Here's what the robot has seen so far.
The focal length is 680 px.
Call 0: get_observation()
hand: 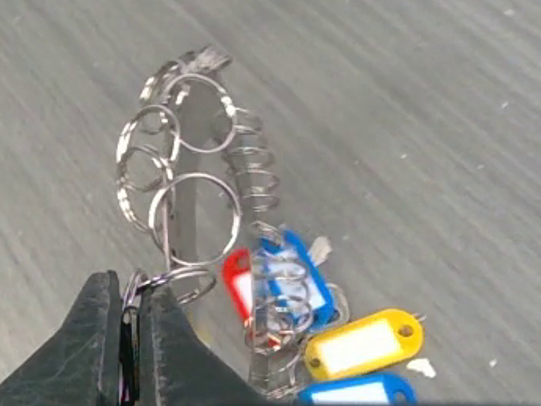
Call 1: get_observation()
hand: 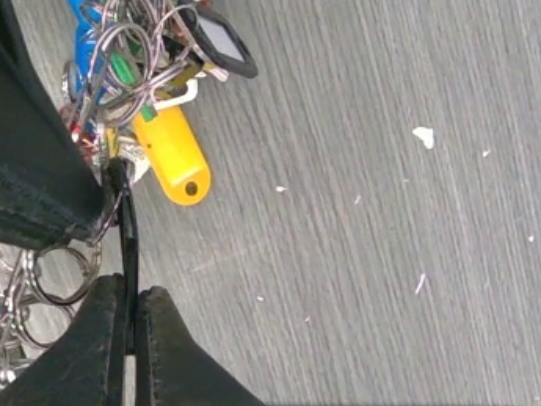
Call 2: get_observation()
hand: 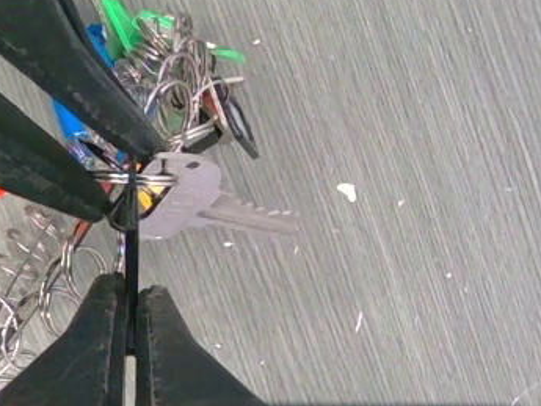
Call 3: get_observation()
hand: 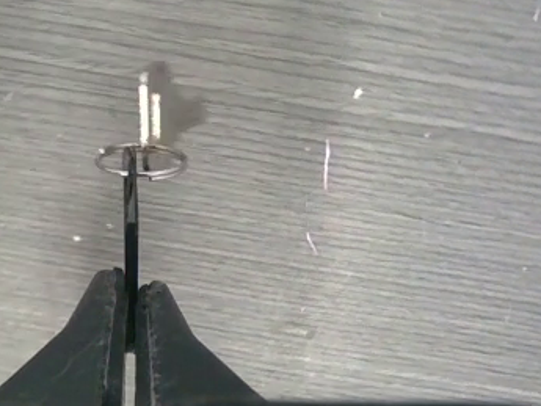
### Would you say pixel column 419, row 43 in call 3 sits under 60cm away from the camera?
Yes.

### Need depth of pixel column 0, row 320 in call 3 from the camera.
21.3cm.

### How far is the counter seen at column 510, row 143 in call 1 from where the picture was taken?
30.5cm.

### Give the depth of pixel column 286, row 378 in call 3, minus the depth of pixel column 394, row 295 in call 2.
-11.8cm.

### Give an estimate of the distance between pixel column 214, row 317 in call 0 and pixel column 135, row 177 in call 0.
8.2cm.

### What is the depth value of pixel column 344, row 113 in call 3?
22.8cm.

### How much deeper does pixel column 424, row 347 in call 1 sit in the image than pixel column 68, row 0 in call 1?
7.1cm.

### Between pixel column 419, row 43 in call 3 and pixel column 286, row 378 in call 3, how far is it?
11.8cm.

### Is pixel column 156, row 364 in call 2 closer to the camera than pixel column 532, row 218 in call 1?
Yes.

